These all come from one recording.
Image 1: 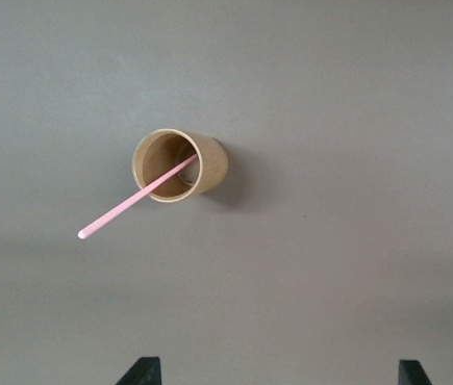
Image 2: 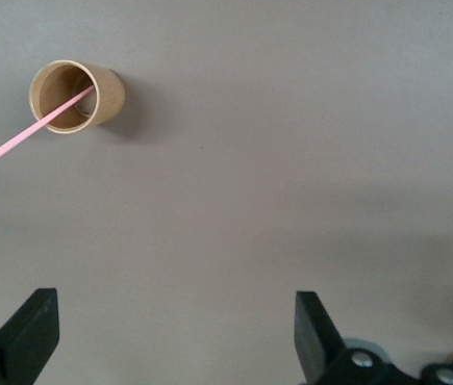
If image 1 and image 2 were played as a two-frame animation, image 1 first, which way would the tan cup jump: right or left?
left

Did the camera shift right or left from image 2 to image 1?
left

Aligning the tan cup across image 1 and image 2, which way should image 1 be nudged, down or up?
up

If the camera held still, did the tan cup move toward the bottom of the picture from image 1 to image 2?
no

